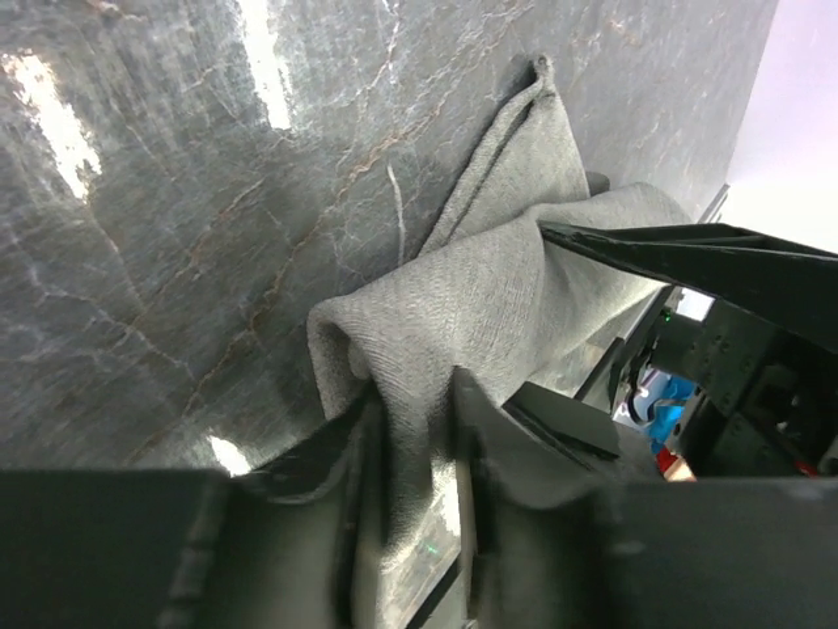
**gripper pushed 10 millimetres where it points... still short of the cloth at (495, 302)?**
Yes.

**The cloth at (495, 302): left or right of the hand?**
right

